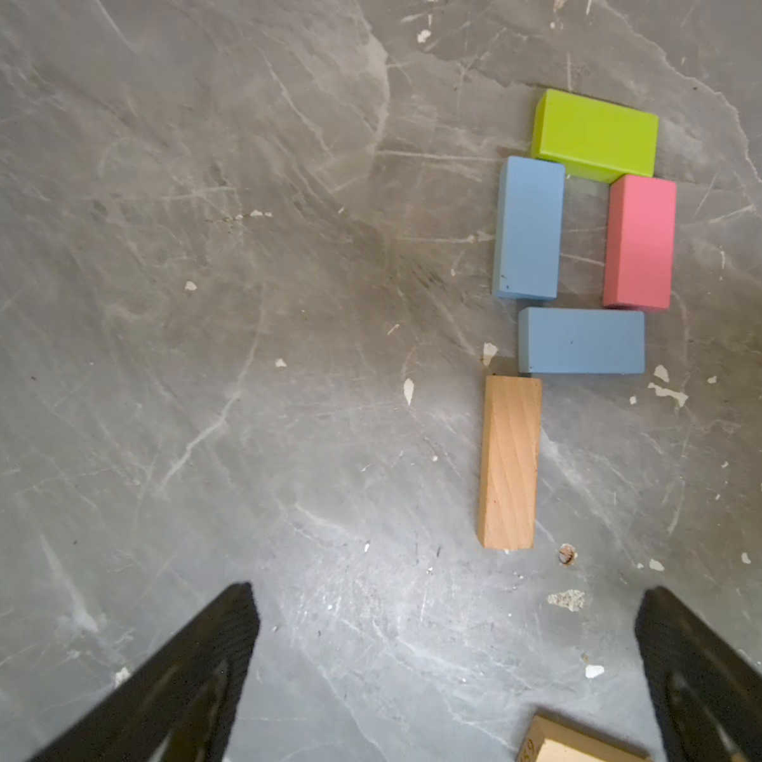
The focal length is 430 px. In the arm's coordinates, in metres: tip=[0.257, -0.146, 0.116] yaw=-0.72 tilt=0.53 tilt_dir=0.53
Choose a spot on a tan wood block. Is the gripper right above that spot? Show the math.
Tan wood block: pixel (510, 462)
Going straight down, the gripper lands at: (398, 489)
Offset right in the image: about 0.051 m
Offset up in the image: about 0.013 m
Image right, in the arm's axes = (cos(yaw), sin(yaw)) = (cos(-0.72), sin(-0.72)) = (0.752, -0.659)
Image up, in the arm's axes = (-sin(yaw), cos(yaw)) = (0.659, 0.752)
Move = offset right * image right + offset up * image up = 0.051 * (0.752, -0.659) + 0.013 * (0.659, 0.752) = (0.047, -0.024) m
New position = tip + move = (0.257, -0.146) + (0.047, -0.024) = (0.304, -0.170) m
Length of the move = sqrt(0.047^2 + (-0.024)^2) = 0.053 m
Lined up (within 0.02 m)? 0.053 >= 0.02, so no
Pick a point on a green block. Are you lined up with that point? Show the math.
Green block: pixel (595, 135)
Going straight down, the gripper lands at: (398, 489)
Offset right in the image: about 0.095 m
Offset up in the image: about 0.160 m
Image right, in the arm's axes = (cos(yaw), sin(yaw)) = (cos(-0.72), sin(-0.72)) = (0.752, -0.659)
Image up, in the arm's axes = (-sin(yaw), cos(yaw)) = (0.659, 0.752)
Move = offset right * image right + offset up * image up = 0.095 * (0.752, -0.659) + 0.160 * (0.659, 0.752) = (0.177, 0.058) m
New position = tip + move = (0.257, -0.146) + (0.177, 0.058) = (0.434, -0.088) m
Length of the move = sqrt(0.177^2 + 0.058^2) = 0.186 m
Lined up (within 0.02 m)? 0.186 >= 0.02, so no
